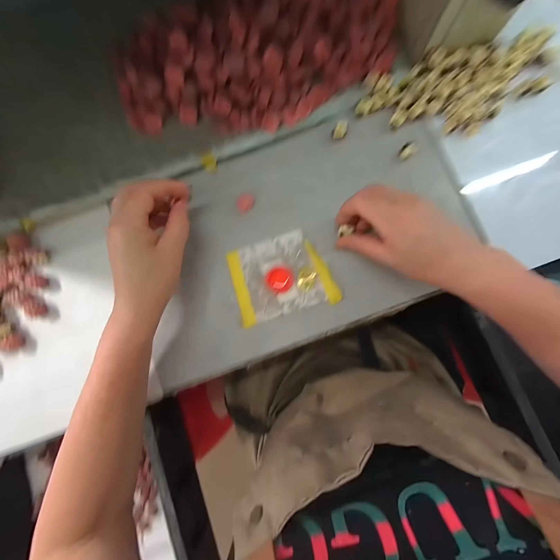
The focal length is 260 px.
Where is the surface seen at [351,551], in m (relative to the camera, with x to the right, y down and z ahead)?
(0.047, 0.181, 0.170)

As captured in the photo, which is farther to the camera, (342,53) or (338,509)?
(342,53)

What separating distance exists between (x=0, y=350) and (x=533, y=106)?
0.69 meters

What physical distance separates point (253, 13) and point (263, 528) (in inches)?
18.62

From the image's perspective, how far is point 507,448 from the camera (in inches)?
7.46

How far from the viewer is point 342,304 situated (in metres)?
0.29

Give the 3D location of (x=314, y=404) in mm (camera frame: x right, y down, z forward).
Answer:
(43, 155, 319)

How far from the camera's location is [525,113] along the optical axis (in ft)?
0.98

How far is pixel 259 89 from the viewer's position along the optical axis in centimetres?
28.4

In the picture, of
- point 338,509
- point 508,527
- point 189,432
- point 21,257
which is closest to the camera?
point 508,527

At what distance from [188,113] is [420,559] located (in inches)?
17.42

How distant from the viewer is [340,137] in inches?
11.95

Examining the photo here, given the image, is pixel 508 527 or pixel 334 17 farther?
pixel 334 17

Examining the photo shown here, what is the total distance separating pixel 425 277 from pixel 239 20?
1.084 feet

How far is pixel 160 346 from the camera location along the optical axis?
0.30 metres

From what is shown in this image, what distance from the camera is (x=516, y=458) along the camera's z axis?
182mm

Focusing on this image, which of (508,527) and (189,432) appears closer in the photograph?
(508,527)

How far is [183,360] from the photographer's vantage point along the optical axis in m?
0.30

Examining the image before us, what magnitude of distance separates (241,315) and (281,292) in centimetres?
5.4

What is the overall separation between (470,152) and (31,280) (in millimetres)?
546

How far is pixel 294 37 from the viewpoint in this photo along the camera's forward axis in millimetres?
280

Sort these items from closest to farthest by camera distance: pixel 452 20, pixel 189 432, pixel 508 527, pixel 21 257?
pixel 508 527, pixel 452 20, pixel 21 257, pixel 189 432

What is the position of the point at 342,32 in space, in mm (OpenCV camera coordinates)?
(69, -272, 281)
